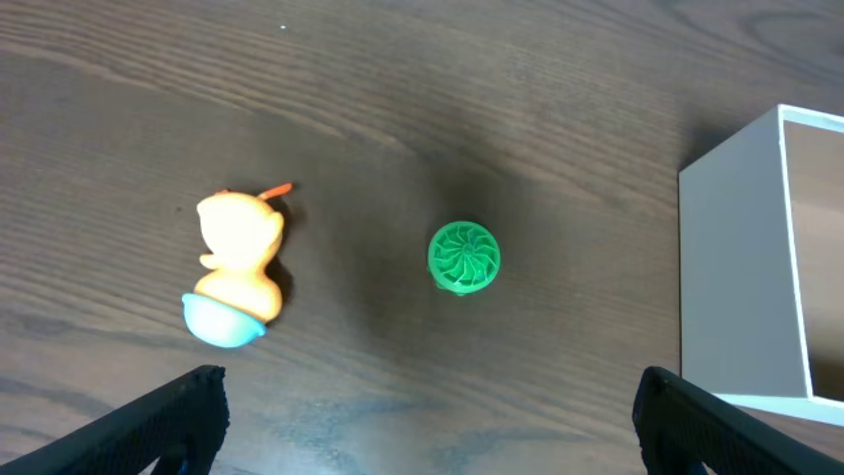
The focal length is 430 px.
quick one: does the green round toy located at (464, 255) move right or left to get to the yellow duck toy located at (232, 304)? left
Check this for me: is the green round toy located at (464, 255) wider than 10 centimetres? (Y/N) N
